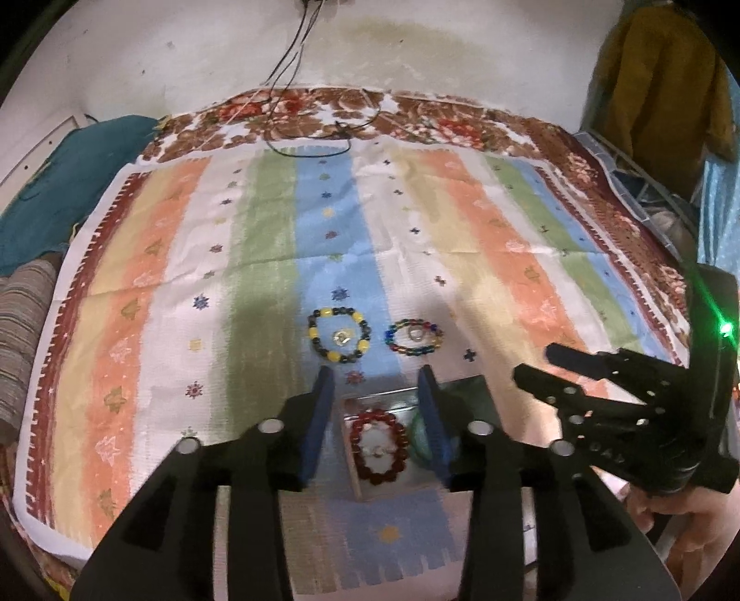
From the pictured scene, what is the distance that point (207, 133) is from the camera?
590mm

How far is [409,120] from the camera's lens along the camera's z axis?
719mm

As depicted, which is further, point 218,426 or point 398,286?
point 398,286

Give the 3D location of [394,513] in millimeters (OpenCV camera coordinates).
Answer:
(19, 200, 219)

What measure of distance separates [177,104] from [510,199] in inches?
42.15

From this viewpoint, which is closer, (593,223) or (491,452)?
(491,452)

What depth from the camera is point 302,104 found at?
70.4 cm

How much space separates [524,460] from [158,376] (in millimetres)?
361

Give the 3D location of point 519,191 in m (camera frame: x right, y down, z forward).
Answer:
(0.372, -0.292, 0.621)

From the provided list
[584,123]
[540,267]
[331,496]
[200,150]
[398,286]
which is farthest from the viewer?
[584,123]

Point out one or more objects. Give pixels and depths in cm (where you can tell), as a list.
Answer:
- black cable (272,113)
- floral blanket (416,115): 72.9 cm
- yellow-and-black bead bracelet (340,334)
- teal cushion (60,184)
- metal box (379,403): 25.3 cm
- red bead bracelet (378,446)

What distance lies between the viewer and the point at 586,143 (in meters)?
0.83

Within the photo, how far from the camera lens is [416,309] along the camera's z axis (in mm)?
366

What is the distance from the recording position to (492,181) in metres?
0.62

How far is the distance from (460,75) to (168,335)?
110.6 cm

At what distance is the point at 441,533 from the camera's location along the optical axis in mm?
205

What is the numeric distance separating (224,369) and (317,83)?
0.90 meters

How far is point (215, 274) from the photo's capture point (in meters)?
0.36
